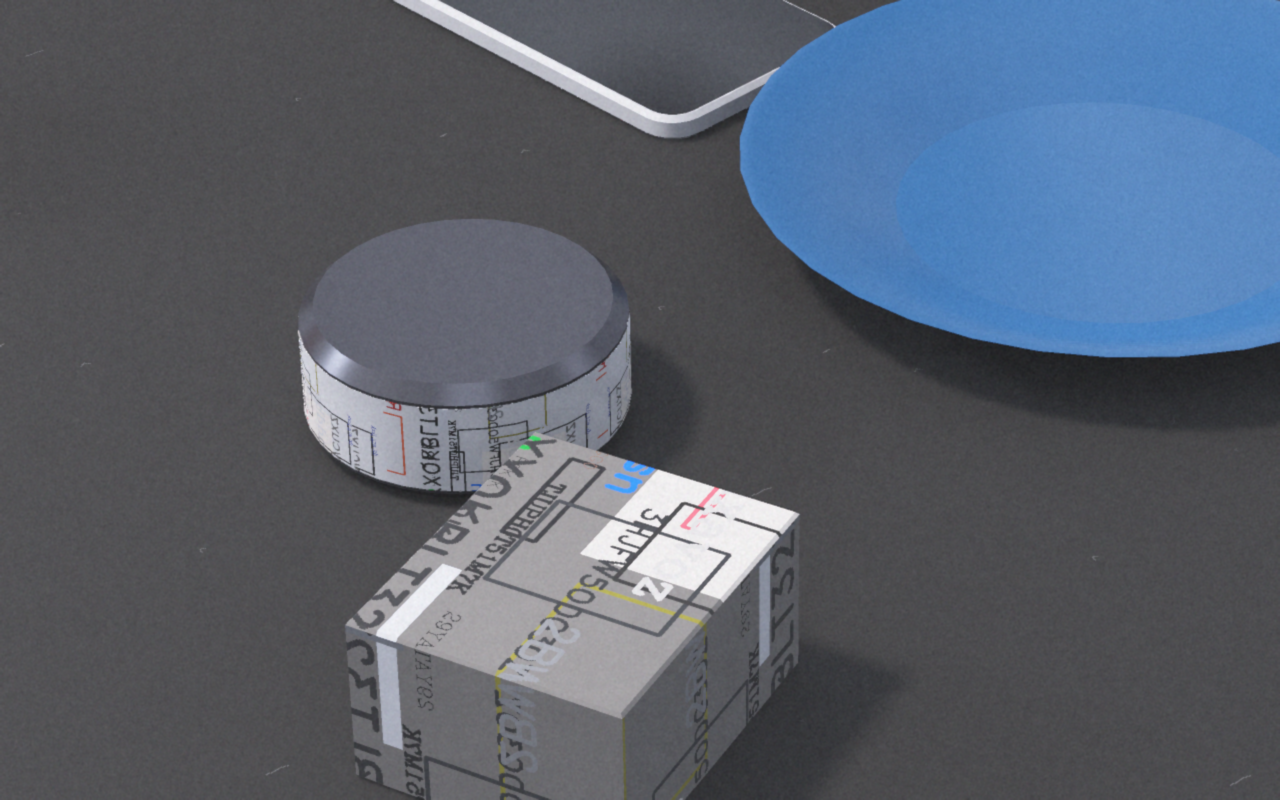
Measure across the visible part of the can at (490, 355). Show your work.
Real span ≈ 8.4 cm
Edges: (301, 369), (629, 346)
Span in pixels = sqrt((629 - 301)^2 + (369 - 346)^2) = 329 px
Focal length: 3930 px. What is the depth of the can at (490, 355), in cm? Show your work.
Depth = focal length * real span / span in pixels = 3930 * 8.4 / 329 = 100.3 cm
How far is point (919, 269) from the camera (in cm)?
106.7
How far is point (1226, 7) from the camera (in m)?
1.155
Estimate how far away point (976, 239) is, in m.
1.083
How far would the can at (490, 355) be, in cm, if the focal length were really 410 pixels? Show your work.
Depth = focal length * real span / span in pixels = 410 * 8.4 / 329 = 10.5 cm
